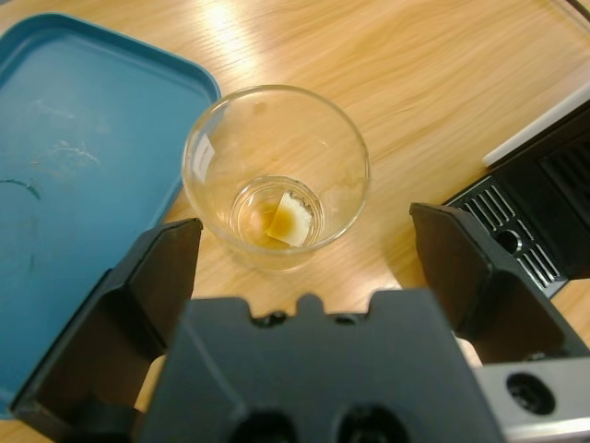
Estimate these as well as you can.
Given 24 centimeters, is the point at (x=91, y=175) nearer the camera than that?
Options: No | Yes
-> Yes
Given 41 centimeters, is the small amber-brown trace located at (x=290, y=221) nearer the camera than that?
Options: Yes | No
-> Yes
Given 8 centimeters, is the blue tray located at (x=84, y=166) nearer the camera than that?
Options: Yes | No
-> No
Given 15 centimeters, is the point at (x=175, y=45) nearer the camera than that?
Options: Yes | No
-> No
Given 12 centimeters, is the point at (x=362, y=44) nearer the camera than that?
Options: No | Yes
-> No
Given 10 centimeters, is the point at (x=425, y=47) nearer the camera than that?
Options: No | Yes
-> No
